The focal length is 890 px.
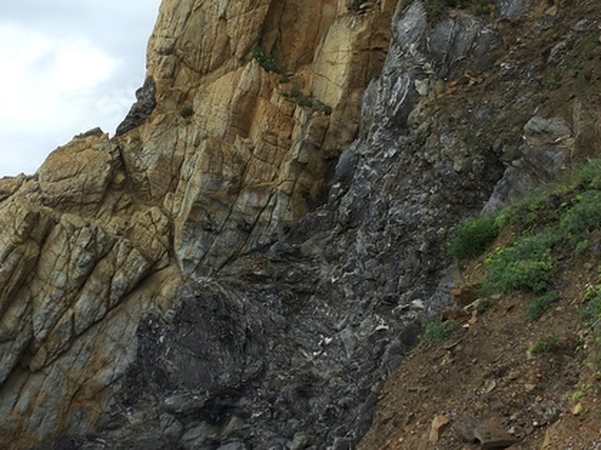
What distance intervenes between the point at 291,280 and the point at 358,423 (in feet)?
21.6

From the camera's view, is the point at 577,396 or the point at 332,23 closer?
the point at 577,396

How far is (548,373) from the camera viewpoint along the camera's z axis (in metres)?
11.3

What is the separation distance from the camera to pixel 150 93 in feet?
84.0

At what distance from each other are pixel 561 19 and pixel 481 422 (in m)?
11.6

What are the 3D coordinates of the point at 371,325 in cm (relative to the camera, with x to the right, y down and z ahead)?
(151, 217, 1961)

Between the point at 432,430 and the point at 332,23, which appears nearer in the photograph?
the point at 432,430

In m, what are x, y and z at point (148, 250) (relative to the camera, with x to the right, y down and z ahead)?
(-4.11, 0.69, 23.56)

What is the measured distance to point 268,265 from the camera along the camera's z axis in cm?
2230

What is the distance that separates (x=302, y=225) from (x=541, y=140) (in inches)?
252

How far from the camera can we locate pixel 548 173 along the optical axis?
17.9 meters

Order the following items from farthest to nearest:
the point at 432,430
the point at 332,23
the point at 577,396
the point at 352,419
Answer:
1. the point at 332,23
2. the point at 352,419
3. the point at 432,430
4. the point at 577,396

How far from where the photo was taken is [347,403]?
1908 cm

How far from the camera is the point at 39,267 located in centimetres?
2345

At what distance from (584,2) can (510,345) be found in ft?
32.7

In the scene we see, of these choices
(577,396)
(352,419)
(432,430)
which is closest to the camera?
(577,396)

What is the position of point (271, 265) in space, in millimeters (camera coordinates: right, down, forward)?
(-765, 991, 22240)

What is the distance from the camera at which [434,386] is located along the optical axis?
43.7 feet

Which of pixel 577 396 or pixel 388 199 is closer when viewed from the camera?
pixel 577 396

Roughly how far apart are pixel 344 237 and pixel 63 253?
7696mm

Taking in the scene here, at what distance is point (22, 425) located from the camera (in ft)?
75.8

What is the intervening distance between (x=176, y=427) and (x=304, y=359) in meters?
3.89

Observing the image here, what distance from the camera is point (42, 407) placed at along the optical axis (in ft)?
75.7
